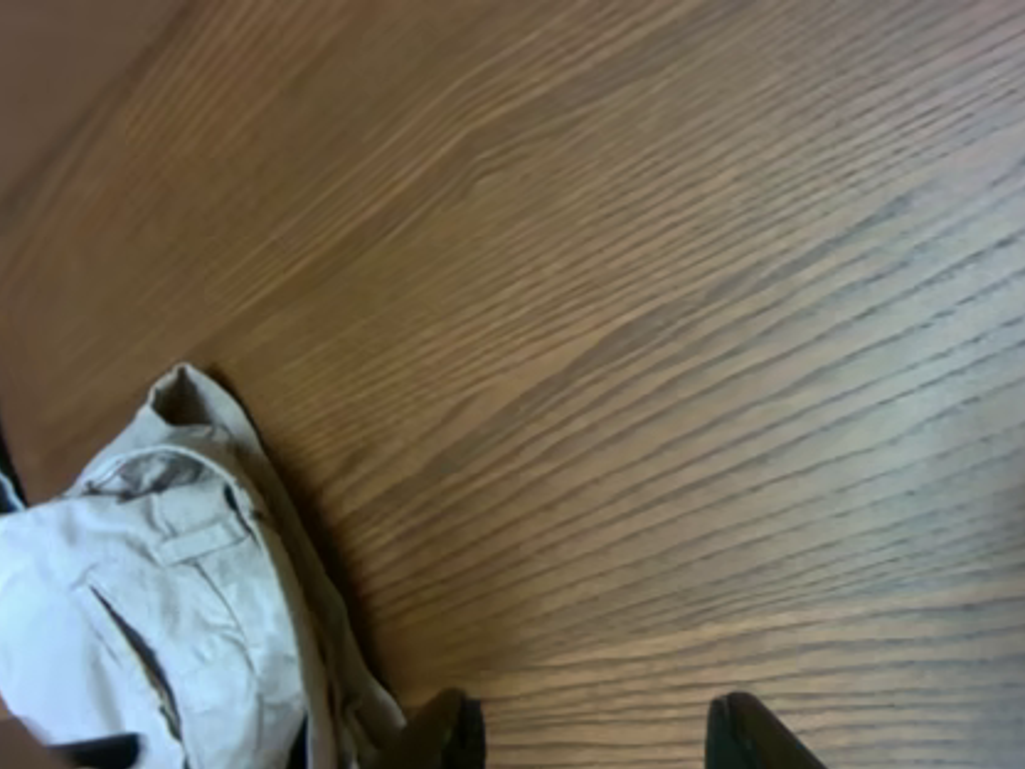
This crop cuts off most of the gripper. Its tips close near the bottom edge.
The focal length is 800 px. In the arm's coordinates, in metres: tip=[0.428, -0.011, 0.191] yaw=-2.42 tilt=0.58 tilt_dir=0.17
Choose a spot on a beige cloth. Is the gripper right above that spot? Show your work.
Beige cloth: at (158, 614)
Going straight down, the gripper lands at: (885, 477)
Error right in the picture: about -0.353 m
Error up in the picture: about -0.102 m
Picture right, in the arm's axes = (cos(yaw), sin(yaw)) = (cos(-2.42), sin(-2.42)) = (-0.751, -0.661)
Picture up, in the arm's axes = (-sin(yaw), cos(yaw)) = (0.661, -0.751)
Move = error right * picture right + error up * picture up = -0.353 * (-0.751, -0.661) + (-0.102) * (0.661, -0.751) = (0.198, 0.310) m
New position = tip + move = (0.428, -0.011) + (0.198, 0.310) = (0.626, 0.299) m
Distance to move = sqrt(0.198^2 + 0.310^2) = 0.368 m
Lined up (within 0.02 m)? 0.368 >= 0.02, so no
